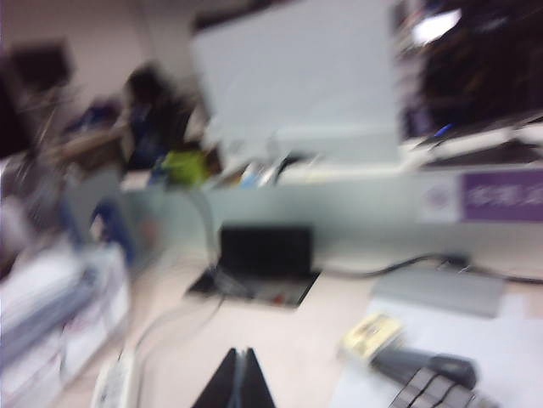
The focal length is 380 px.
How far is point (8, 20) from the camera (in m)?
3.322
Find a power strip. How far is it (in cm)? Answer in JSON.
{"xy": [117, 382], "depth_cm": 54.3}
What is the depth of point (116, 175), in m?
0.937
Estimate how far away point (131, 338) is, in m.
0.690
